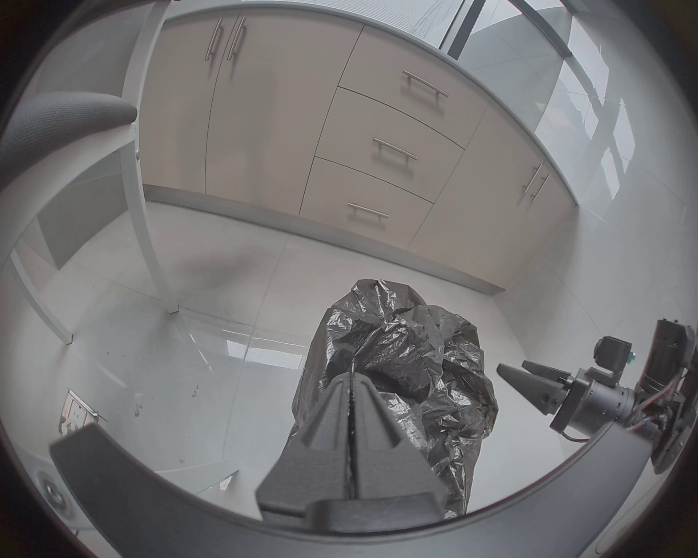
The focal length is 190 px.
Find the depth of point (191, 260). Answer in a sentence. -> The depth is 47.9 centimeters.
Estimate the real-world distance between point (300, 232) and point (209, 270). Tell me briefly. -> approx 39.1 centimeters
Roughly how far is point (207, 398) from point (328, 125) in the actual scene? Tell me briefly. -> 74.2 centimeters or so.
Checking: how far is point (300, 232) from my camera right now? Answer in a sentence. -> That's 76.1 centimeters.
Are the camera and point (209, 270) less than 90 centimeters apart? Return a boolean. -> True
camera to point (328, 125) distance pls
Answer in a sentence. -> I'd say 45.8 centimeters.
When you look at this photo, can you tell me which of the two, point (207, 398) or point (429, 263), is positioned farther away from the camera that took it? Answer in a sentence. -> That's point (429, 263).
What distance separates point (429, 263) from point (324, 298)? Answer in a sentence. -> I'd say 57.3 centimeters.
